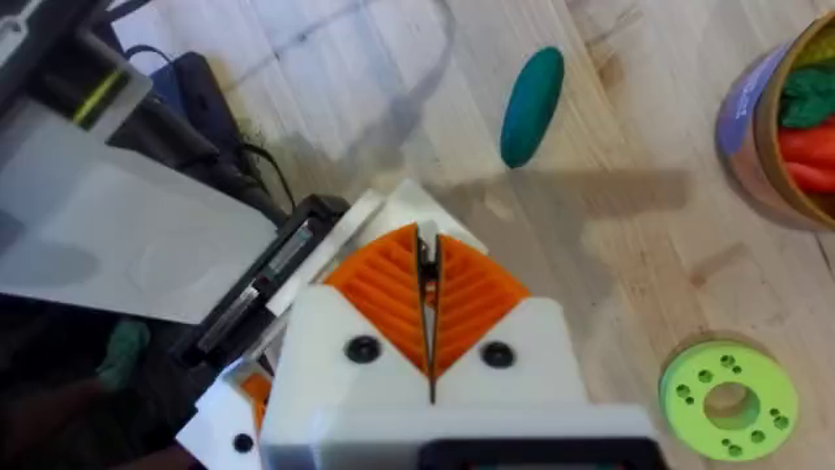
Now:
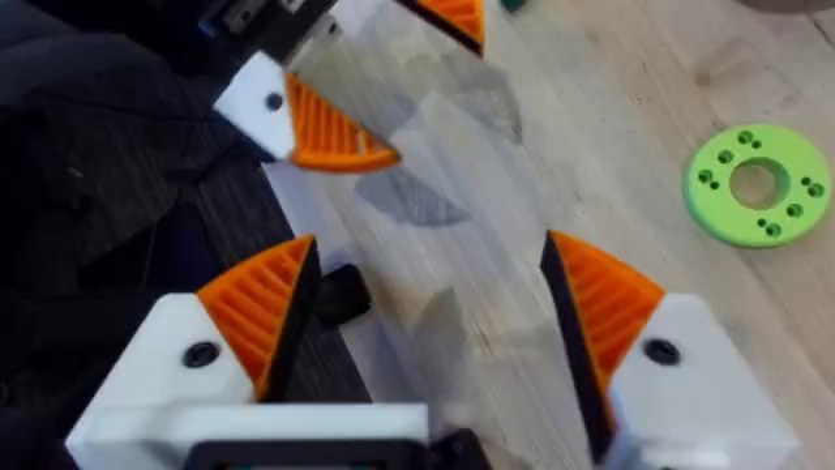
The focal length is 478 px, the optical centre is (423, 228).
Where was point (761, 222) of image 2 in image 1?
[725, 441]
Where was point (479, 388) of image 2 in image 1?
out of view
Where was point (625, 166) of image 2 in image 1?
[608, 354]
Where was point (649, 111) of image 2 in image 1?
[640, 303]
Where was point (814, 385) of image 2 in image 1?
out of view
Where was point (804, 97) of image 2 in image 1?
[790, 317]
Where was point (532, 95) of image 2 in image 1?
[525, 264]
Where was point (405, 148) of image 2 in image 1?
hidden
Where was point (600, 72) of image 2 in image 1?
[598, 253]
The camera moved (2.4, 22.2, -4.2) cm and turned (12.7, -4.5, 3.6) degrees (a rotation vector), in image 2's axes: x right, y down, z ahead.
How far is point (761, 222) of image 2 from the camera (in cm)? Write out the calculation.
Match in image 1: (725, 441)
Lens distortion: small
Corrected for the turn = (725, 441) rotated by (-12.7, 4.5, -3.6) degrees = (848, 578)
Disparity in y = 578 - 222 = 356 px
Pixels from centre = 578 - 228 = 350 px
Depth = (focal length * move down - pixels from centre * move ahead) / disparity = (478 * 22.2 - 350 * (-4.2)) / 356 = (10611.6 - (-1470)) / 356 = 12081.6 / 356 = 33.9 cm
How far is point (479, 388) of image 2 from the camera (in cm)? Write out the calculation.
Match in image 1: out of view, so can't triangulate
Depth by eye ≈ 39.3 cm
